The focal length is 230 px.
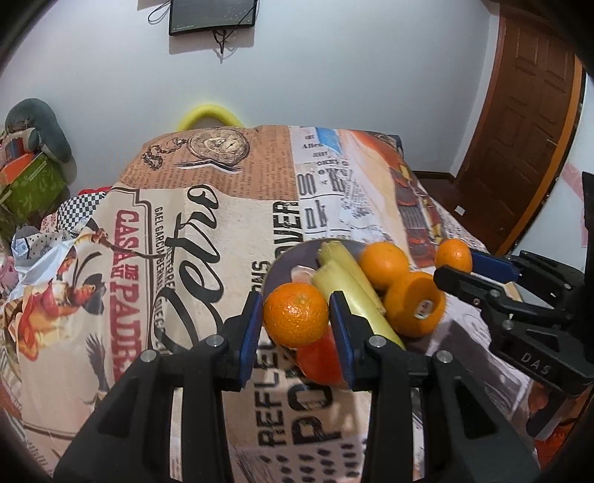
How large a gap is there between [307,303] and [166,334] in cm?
15.8

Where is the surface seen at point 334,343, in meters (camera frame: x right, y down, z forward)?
(0.025, 0.070, 0.141)

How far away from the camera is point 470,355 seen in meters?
0.19

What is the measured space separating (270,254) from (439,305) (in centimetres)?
20.5

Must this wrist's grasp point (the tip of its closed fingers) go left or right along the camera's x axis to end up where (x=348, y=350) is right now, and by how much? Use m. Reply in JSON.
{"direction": "right", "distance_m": 0.019}

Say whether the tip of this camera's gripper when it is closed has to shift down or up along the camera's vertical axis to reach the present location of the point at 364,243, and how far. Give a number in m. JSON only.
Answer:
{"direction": "up", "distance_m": 0.029}

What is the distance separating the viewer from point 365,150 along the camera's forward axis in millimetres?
458

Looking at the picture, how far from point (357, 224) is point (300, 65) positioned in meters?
1.05

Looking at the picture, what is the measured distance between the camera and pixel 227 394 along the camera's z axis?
157 mm

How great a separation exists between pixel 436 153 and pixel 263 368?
2073mm

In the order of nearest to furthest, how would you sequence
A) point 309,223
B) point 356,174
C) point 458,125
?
point 309,223, point 356,174, point 458,125

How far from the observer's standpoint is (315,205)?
1.185 ft

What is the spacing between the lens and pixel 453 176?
5.852 ft

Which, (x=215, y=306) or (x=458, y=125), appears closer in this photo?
(x=215, y=306)

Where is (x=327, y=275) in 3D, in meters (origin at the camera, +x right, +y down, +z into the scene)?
(0.025, 0.030, 0.192)

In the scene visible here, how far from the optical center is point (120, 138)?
0.85 m

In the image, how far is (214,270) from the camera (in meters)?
0.26

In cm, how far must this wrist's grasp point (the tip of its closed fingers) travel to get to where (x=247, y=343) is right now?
5.5

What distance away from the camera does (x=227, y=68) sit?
83.4 cm

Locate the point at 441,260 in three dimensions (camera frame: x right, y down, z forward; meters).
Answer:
(0.100, 0.015, 0.137)

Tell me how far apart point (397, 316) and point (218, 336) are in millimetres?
173

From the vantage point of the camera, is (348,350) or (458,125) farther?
(458,125)

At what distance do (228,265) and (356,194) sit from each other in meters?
0.25

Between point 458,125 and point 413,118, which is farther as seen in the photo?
point 458,125

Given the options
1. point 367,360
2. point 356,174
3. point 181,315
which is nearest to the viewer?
point 367,360

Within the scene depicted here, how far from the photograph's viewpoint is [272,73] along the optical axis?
922 mm

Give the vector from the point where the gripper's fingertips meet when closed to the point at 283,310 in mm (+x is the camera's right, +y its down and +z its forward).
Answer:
(-7, 0, -22)
